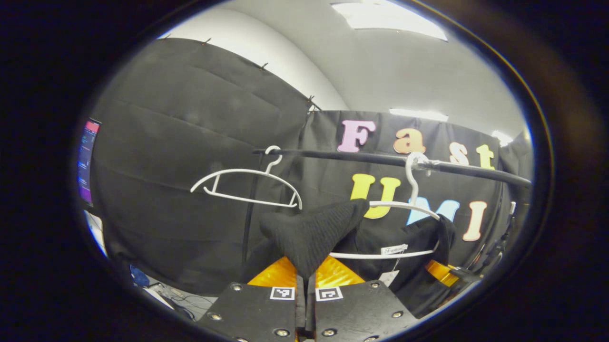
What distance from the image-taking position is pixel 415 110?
2.176m

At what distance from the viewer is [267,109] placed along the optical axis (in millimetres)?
1061

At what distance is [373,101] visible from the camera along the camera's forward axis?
105.20 inches

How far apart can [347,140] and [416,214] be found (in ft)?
2.693

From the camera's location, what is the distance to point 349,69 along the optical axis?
2004 mm

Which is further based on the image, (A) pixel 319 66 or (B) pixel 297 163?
(A) pixel 319 66

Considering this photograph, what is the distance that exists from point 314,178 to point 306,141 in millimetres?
411

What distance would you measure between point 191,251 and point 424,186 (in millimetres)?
1558

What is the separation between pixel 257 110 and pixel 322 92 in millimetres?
1779

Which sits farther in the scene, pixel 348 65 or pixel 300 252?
pixel 348 65

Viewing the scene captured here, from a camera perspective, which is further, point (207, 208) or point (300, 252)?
point (207, 208)

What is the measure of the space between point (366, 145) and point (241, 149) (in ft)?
2.991

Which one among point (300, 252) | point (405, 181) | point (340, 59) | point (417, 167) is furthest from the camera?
point (340, 59)

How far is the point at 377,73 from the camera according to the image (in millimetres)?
1855

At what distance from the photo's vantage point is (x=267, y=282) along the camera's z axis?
0.072 m

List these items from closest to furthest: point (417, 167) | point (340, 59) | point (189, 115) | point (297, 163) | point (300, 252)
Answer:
point (300, 252)
point (417, 167)
point (189, 115)
point (297, 163)
point (340, 59)

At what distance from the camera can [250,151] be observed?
3.203 ft

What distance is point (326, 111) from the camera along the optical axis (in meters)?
1.358

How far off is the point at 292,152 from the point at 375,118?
107.2cm

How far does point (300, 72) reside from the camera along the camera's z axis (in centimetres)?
179.2

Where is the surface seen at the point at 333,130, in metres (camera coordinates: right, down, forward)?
(0.252, -0.413, 1.268)

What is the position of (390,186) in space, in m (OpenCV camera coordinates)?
(0.566, 0.113, 0.884)

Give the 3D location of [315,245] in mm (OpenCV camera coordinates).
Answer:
(9, 74, 119)
